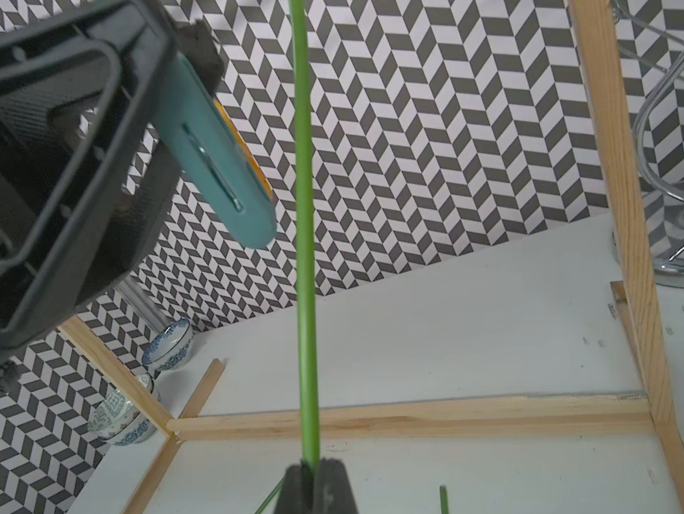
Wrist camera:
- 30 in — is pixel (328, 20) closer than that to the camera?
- yep
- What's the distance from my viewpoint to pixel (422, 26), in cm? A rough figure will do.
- Close to 45 cm.
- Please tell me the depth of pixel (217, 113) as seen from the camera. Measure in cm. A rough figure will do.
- That's 10 cm.
